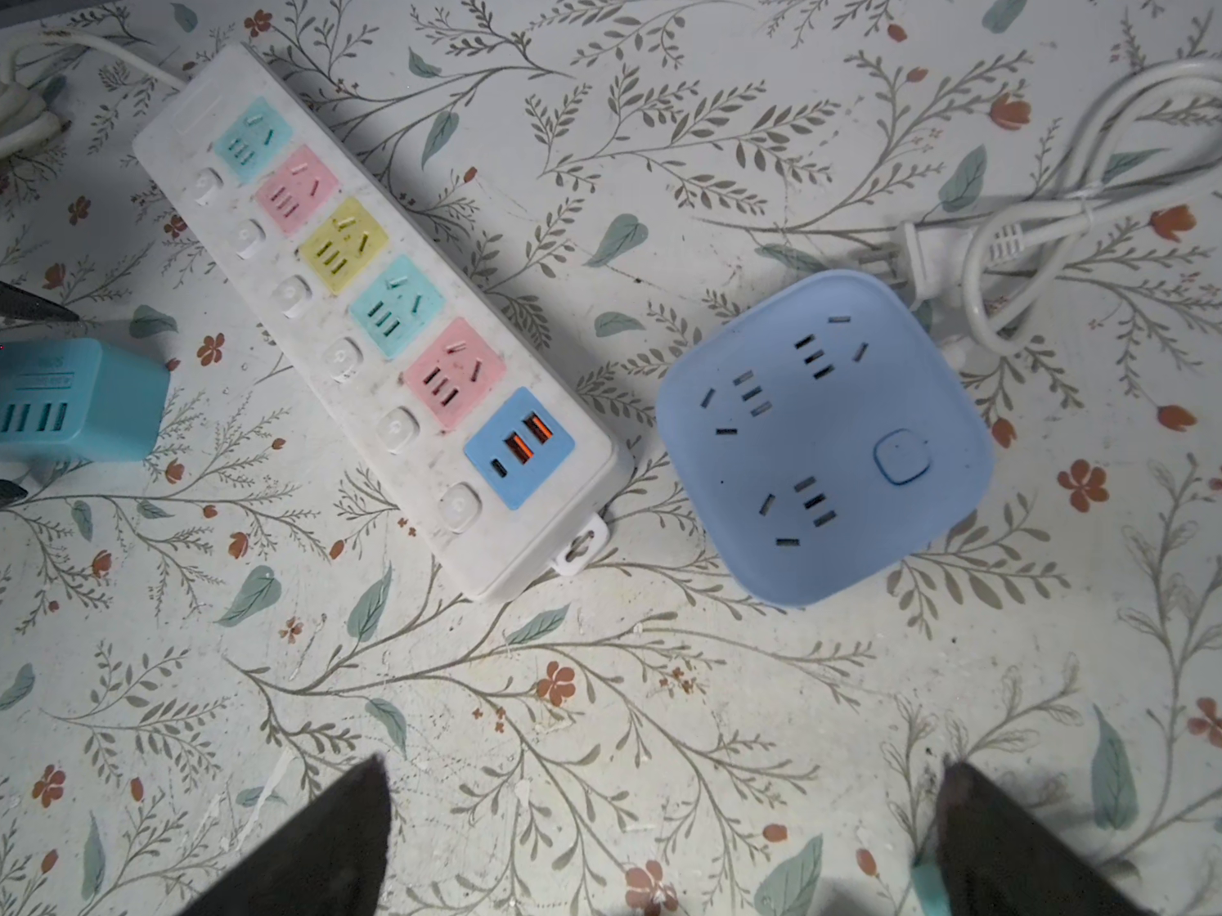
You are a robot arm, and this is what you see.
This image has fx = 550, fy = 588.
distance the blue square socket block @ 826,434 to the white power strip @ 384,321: 184 mm
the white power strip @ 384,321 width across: 75 mm
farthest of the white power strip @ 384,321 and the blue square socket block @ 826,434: the white power strip
